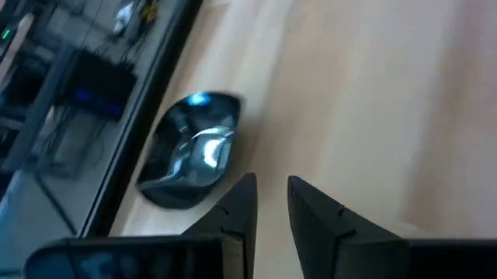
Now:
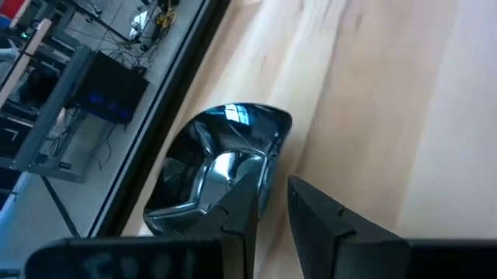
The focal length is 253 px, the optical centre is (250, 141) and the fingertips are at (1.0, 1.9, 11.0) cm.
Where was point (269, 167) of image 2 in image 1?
[230, 144]
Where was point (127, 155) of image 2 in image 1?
[116, 150]
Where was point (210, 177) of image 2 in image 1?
[187, 155]
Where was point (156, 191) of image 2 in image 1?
[144, 170]
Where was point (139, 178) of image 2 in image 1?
[127, 171]
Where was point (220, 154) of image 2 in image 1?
[195, 135]
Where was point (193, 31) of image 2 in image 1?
[173, 27]
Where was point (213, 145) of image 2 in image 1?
[189, 127]
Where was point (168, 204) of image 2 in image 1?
[154, 176]
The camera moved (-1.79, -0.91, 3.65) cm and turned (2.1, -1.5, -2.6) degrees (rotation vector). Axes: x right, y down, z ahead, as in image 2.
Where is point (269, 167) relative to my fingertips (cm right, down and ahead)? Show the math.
Match in image 1: (230, 144)
Lens distortion: small
Without the rotation = (230, 144) rotated by (-2.1, 1.5, 2.6) degrees = (236, 153)
Parallax in x = 236 − 269 = -33 px
Pixels from centre = 236 − 250 = -14 px
Depth = (focal length × move right − pixels from centre × move ahead) / parallax = (253 × (-1.79) − (-14) × 3.65) / (-33) = (-452.87 − (-51.1)) / (-33) = -401.77 / (-33) = 12.2 cm
Right of the camera = (x − centre x) × depth / focal length = (269 − 250) × 12.2 / 253 = 0.9 cm
Down from the camera = (y − centre y) × depth / focal length = (167 − 141) × 12.2 / 253 = 1.3 cm
Offset = (right, down, depth) − fingertips = (0.9, 1.3, 12.2) − (1.0, 1.9, 11.0) = (-0.1, -0.6, 1.2) cm
Would the fingertips close on that exact spot? maybe
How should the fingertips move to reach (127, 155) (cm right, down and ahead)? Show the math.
Match in image 1: (116, 150)
Lens distortion: small
Without the rotation = (116, 150) rotated by (-2.1, 1.5, 2.6) degrees = (124, 153)
Parallax in x = 124 − 127 = -3 px, too small to triangulate
Estimated depth ≈ 21.3 cm
Right of the camera = (x − centre x) × depth / focal length = (127 − 250) × 21.3 / 253 = -10.4 cm
Down from the camera = (y − centre y) × depth / focal length = (155 − 141) × 21.3 / 253 = 1.2 cm
Offset = (right, down, depth) − fingertips = (-10.4, 1.2, 21.3) − (1.0, 1.9, 11.0) = (-11.4, -0.7, 10.3) cm
Would the fingertips close on that exact spot? no
